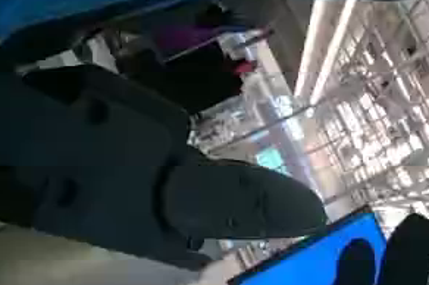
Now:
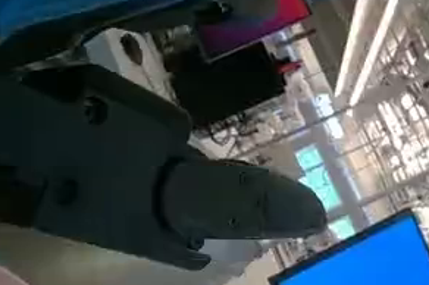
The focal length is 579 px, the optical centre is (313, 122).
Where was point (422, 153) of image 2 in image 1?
[382, 152]
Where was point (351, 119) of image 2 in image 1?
[311, 120]
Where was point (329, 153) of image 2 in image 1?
[290, 154]
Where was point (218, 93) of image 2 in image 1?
[173, 94]
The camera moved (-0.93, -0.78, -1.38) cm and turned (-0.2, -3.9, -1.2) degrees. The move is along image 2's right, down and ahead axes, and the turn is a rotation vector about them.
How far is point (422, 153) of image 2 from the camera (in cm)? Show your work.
In image 1: (382, 152)
Lens distortion: small
Corrected for the turn = (382, 152) rotated by (0.2, 3.9, 1.2) degrees = (422, 152)
Disparity in y = 152 - 153 = -1 px, too small to triangulate
Depth ≈ 553.2 cm
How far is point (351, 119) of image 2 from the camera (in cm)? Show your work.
In image 1: (311, 120)
Lens distortion: small
Corrected for the turn = (311, 120) rotated by (0.2, 3.9, 1.2) degrees = (351, 118)
Disparity in y = 118 - 119 = -1 px, too small to triangulate
Depth ≈ 548.1 cm
